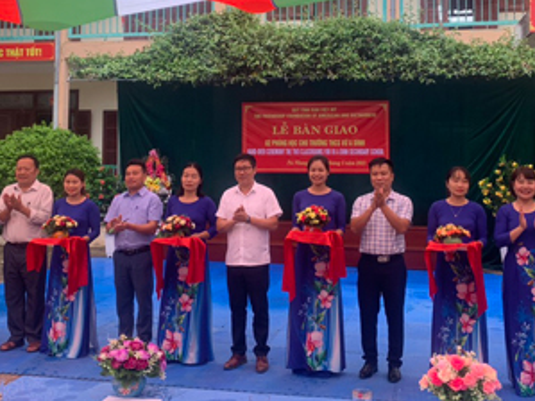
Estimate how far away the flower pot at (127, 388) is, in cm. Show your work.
Opposite edges: (112, 389), (146, 386)
True size ~ 18.6 cm
Size in the image = sqrt((146 - 112)**2 + (389 - 386)**2) = 34 px
Focal length ~ 580 px
Depth = focal length * true size / size in the image = 580 * 18.6 / 34 = 317.3 cm
